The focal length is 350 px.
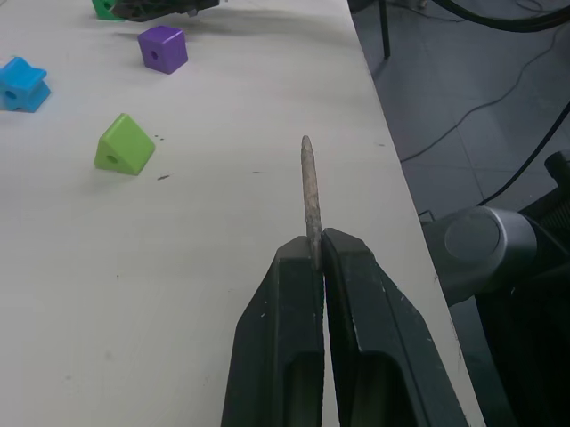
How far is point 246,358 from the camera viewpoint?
6.1cm

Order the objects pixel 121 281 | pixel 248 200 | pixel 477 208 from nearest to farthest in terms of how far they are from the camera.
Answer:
pixel 121 281 < pixel 248 200 < pixel 477 208

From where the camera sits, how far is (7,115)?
0.892 feet

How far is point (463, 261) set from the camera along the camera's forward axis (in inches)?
14.23

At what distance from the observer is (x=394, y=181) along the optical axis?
0.239 metres

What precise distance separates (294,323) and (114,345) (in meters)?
0.140

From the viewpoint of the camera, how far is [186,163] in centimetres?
24.4

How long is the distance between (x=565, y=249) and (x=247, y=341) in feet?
1.283

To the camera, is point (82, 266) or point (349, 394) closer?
point (349, 394)

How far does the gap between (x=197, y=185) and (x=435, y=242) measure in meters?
0.283

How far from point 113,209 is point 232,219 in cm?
7.5

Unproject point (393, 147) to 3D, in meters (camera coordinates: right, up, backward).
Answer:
(0.081, 0.049, -0.260)

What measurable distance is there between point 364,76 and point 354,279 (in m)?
0.292

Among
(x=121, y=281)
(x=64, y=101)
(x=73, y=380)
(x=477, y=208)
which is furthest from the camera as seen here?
(x=477, y=208)

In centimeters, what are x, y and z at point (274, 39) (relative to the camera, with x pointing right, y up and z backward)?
(-1.1, 17.8, -35.8)

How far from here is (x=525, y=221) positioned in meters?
0.351

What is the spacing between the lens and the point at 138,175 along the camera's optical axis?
23.5 centimetres

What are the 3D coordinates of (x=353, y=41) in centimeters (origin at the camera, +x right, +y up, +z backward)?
(7.1, 17.8, -36.2)

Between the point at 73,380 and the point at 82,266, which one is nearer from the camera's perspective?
the point at 73,380

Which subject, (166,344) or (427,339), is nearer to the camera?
(427,339)

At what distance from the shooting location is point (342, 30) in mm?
375

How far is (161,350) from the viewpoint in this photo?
6.50 inches

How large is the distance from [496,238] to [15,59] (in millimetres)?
441
